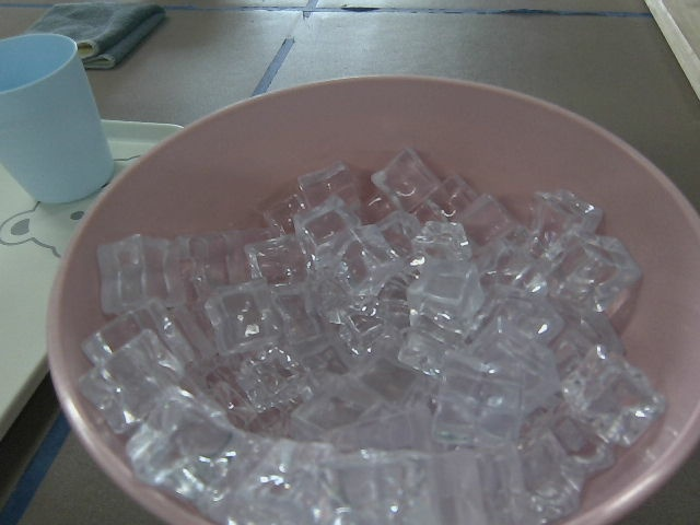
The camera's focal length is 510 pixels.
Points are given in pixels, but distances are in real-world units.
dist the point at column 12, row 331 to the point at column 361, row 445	22 centimetres
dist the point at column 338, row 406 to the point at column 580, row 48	41 centimetres
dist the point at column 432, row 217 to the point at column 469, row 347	8 centimetres
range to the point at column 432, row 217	23 centimetres
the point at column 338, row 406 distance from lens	18 centimetres
